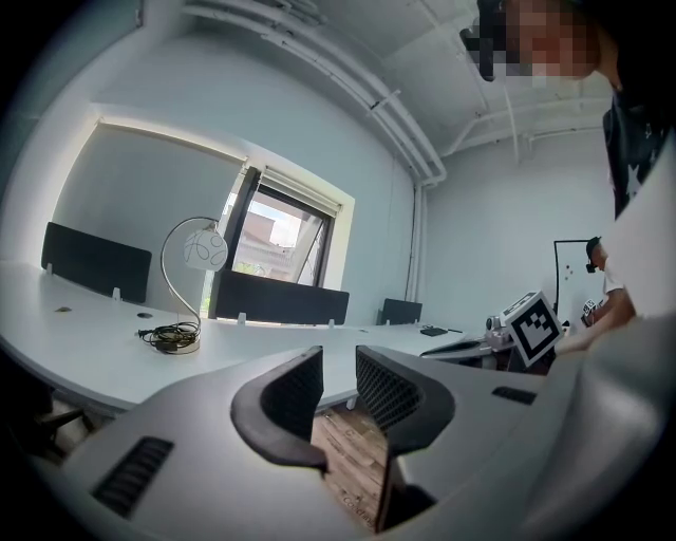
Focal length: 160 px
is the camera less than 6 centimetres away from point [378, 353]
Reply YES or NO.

NO

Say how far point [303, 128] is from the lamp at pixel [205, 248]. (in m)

1.139 metres

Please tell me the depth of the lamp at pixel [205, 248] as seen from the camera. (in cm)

34.7 centimetres

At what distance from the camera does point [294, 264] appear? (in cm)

124.6 centimetres

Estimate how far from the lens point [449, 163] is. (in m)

1.824 metres

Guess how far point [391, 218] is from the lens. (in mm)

1580 millimetres

